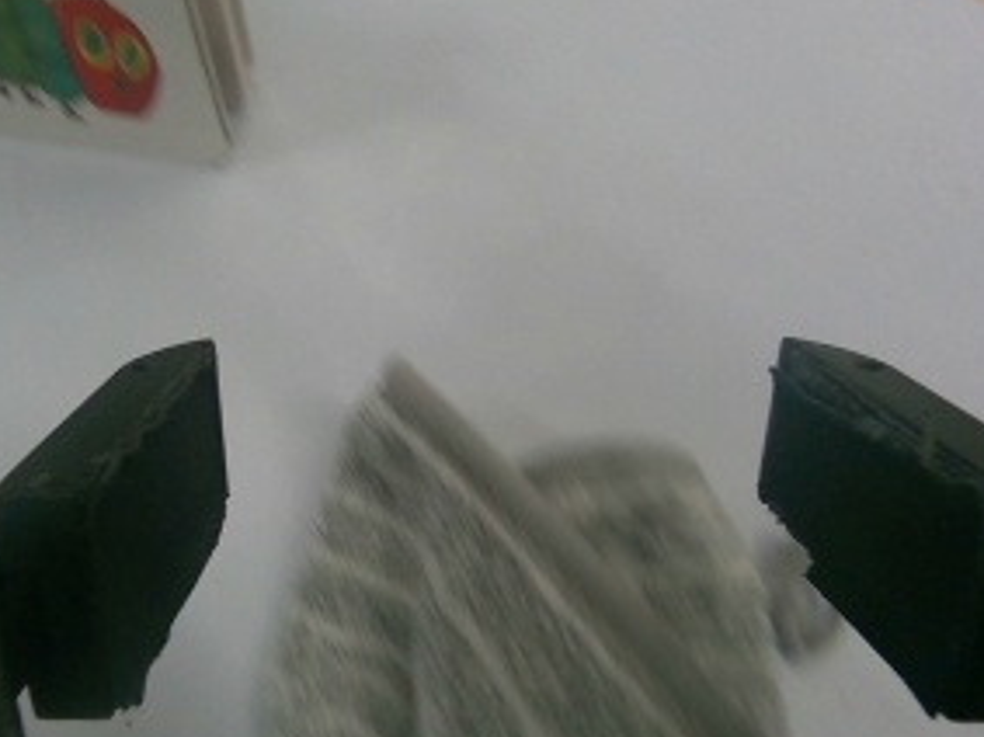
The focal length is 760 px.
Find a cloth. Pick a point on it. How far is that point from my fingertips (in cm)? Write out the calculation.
Where the fingertips would meet: pixel (489, 384), depth ≈ 11.2 cm
Cloth: pixel (526, 617), depth ≈ 17.2 cm
Ahead = object depth − fingertip depth = 17.2 − 11.2 = 6.0 cm
Right of the fingertips ≈ 1.3 cm
Down from the fingertips ≈ 5.7 cm
Distance = √(ahead² + right² + down²) = √(6.0² + 1.3² + 5.7²) = 8.4 cm
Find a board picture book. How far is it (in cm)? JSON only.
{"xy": [50, 33], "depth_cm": 20.3}
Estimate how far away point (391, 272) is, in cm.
22.0
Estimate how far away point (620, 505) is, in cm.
18.9
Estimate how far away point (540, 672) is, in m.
0.167
